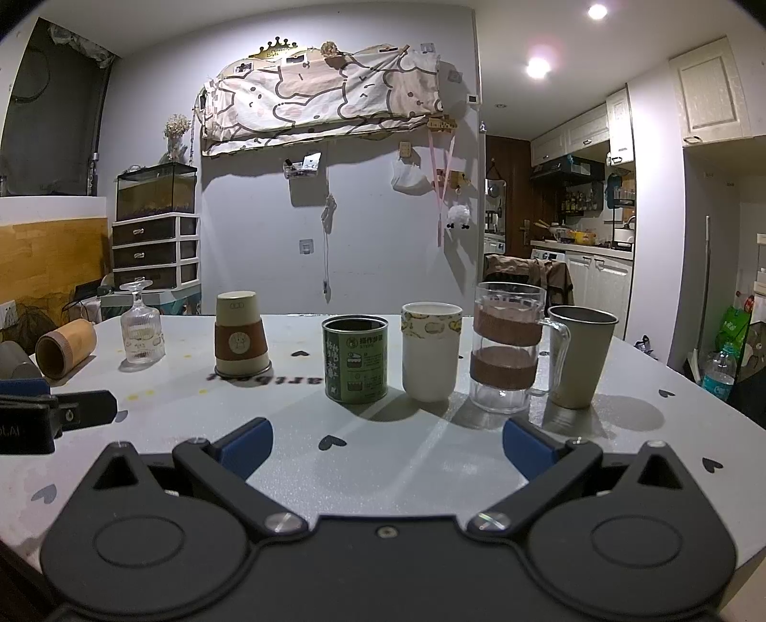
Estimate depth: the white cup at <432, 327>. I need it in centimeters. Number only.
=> 34.3
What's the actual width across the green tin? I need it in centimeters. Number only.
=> 6.6
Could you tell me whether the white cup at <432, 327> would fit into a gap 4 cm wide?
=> No.
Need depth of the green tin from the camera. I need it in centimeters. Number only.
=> 35.6
